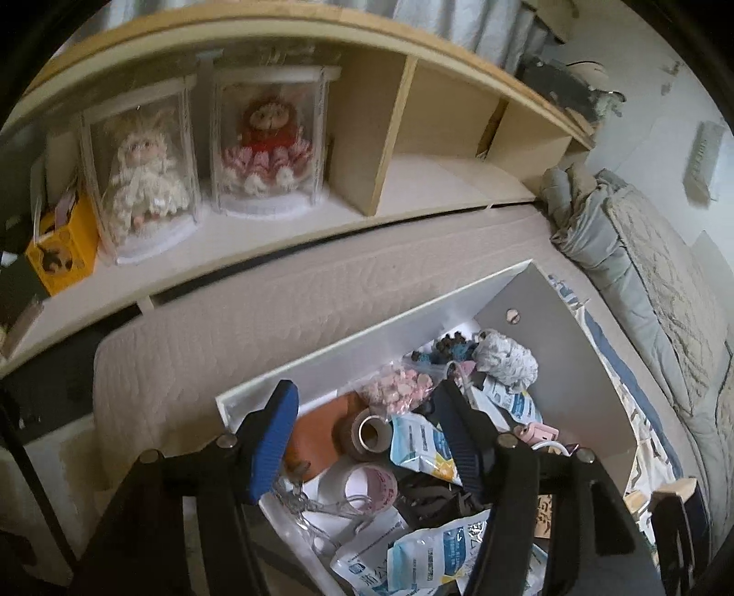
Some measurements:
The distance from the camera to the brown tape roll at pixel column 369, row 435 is 20.5 cm.
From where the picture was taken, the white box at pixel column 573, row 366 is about 24.2 cm away.
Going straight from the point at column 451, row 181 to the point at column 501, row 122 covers 44.0 cm.
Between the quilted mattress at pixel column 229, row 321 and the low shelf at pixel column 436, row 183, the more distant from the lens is the low shelf.
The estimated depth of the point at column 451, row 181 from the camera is 58.5 cm.
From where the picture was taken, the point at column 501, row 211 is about 61.0 cm away.
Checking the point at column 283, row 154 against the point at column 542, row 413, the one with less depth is the point at column 542, row 413.
